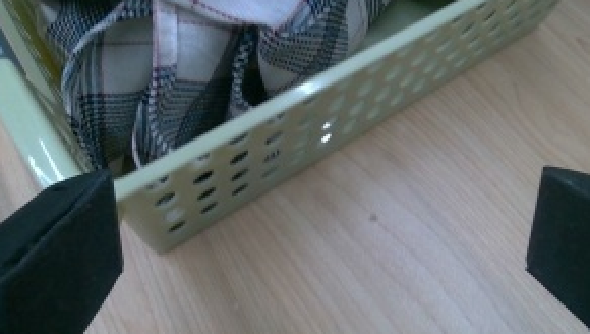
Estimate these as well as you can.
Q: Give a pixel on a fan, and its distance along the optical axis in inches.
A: Fan not visible
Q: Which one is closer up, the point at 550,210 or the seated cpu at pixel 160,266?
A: Seated cpu not visible
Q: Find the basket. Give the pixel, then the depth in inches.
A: 340,113, 7.0 in
